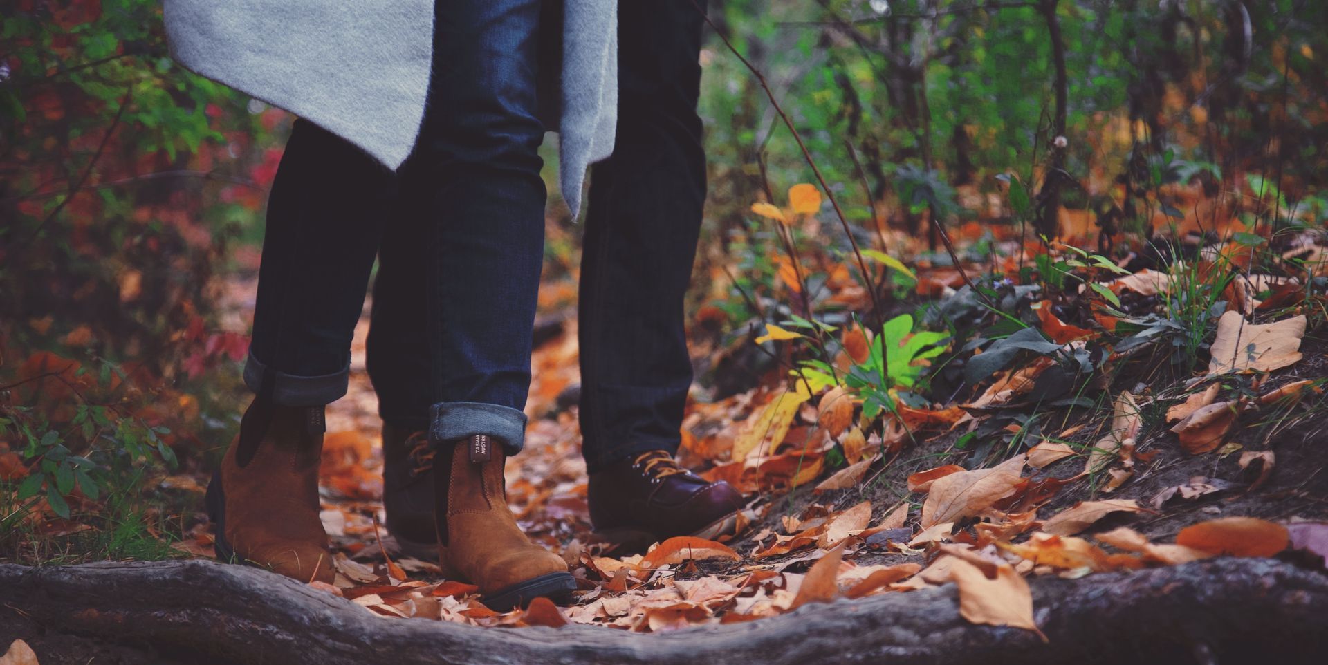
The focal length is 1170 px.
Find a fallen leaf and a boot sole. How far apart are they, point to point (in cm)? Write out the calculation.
Fallen leaf: at (971, 491), depth: about 124.7 cm
Boot sole: at (531, 591), depth: about 118.7 cm
Offset in the image plane: about 47.1 cm
Depth offset = 124.7 - 118.7 = 6.0 cm
Total distance = sqrt(offset in the image plane^2 + depth offset^2) = sqrt(47.1^2 + 6.0^2) = 47.5 cm
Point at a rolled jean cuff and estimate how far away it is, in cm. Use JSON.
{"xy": [297, 385], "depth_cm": 130.6}
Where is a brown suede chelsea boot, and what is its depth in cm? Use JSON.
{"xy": [272, 494], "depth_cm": 132.2}
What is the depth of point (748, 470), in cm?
176.0
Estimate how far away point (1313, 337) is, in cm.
126.3
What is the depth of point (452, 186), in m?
1.254
